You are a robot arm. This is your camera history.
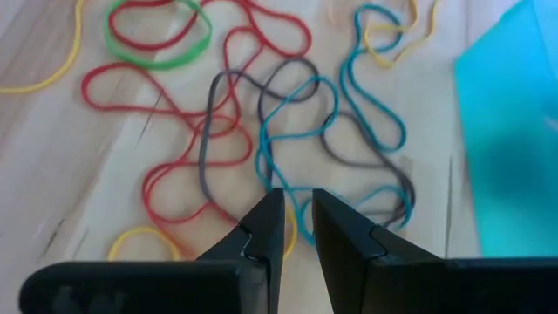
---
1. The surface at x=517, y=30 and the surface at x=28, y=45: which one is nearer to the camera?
surface at x=28, y=45
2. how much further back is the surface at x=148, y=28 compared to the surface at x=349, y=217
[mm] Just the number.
94
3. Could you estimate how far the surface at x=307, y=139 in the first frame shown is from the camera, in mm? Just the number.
186
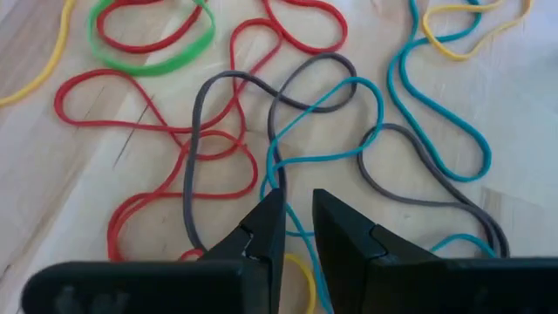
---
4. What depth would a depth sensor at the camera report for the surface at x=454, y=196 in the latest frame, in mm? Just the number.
133
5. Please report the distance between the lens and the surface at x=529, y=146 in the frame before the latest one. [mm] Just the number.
176
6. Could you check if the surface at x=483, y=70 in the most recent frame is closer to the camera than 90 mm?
No
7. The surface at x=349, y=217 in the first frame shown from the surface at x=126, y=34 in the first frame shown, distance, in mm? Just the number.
169
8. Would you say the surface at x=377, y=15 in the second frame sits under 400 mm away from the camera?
Yes
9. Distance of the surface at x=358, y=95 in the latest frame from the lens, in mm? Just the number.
146
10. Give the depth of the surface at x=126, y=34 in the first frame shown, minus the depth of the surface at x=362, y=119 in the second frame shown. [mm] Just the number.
29
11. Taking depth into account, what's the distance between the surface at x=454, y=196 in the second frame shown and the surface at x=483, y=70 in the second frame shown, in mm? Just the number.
77
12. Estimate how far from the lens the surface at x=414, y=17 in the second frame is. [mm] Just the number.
162
